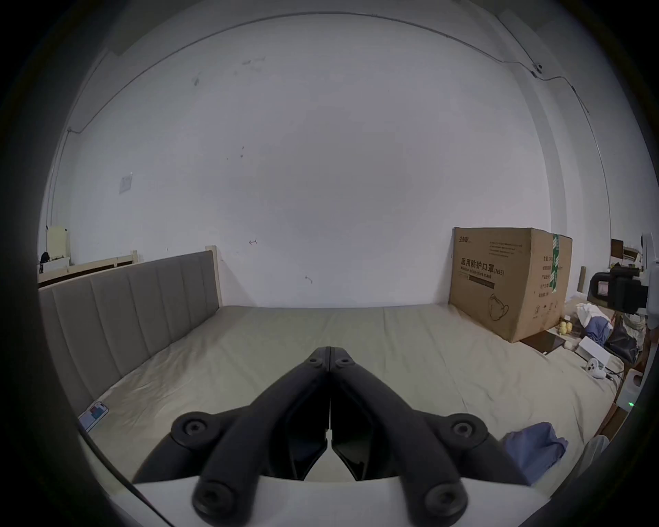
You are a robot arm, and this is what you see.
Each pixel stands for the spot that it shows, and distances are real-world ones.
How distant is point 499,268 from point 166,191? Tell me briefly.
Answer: Somewhere around 208.7 centimeters.
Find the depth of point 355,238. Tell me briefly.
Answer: 109.3 centimeters or so.
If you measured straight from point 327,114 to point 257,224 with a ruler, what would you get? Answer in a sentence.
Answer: It's about 81.0 centimeters.
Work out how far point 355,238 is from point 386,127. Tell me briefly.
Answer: Around 74.1 centimeters, point to point.
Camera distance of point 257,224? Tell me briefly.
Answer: Estimated at 107.4 centimeters.
